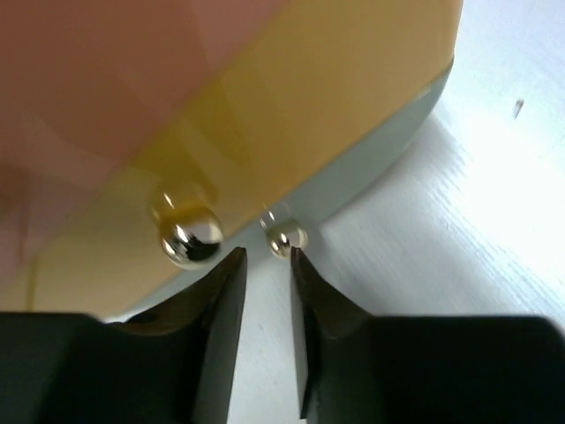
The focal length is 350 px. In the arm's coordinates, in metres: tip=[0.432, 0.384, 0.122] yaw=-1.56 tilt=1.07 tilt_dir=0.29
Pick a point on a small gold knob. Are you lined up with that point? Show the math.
Small gold knob: pixel (284, 239)
Spot straight below the gripper: (339, 257)
Error right in the picture: about -0.013 m
Error up in the picture: about 0.009 m
Picture right, in the arm's axes = (cos(yaw), sin(yaw)) = (cos(-1.56), sin(-1.56)) = (0.011, -1.000)
Picture up, in the arm's axes = (-sin(yaw), cos(yaw)) = (1.000, 0.011)
Move = error right * picture right + error up * picture up = -0.013 * (0.011, -1.000) + 0.009 * (1.000, 0.011) = (0.009, 0.013) m
Goal = tip + move = (0.432, 0.384) + (0.009, 0.013) = (0.441, 0.397) m
Distance to move = sqrt(0.009^2 + 0.013^2) = 0.016 m
Lined up (within 0.02 m)? 0.016 < 0.02, so yes
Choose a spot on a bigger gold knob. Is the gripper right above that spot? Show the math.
Bigger gold knob: pixel (187, 237)
Spot straight below the gripper: (339, 257)
Error right in the picture: about -0.010 m
Error up in the picture: about 0.006 m
Picture right, in the arm's axes = (cos(yaw), sin(yaw)) = (cos(-1.56), sin(-1.56)) = (0.011, -1.000)
Picture up, in the arm's axes = (-sin(yaw), cos(yaw)) = (1.000, 0.011)
Move = error right * picture right + error up * picture up = -0.010 * (0.011, -1.000) + 0.006 * (1.000, 0.011) = (0.006, 0.010) m
Goal = tip + move = (0.432, 0.384) + (0.006, 0.010) = (0.438, 0.394) m
Distance to move = sqrt(0.006^2 + 0.010^2) = 0.012 m
Lined up (within 0.02 m)? 0.012 < 0.02, so yes
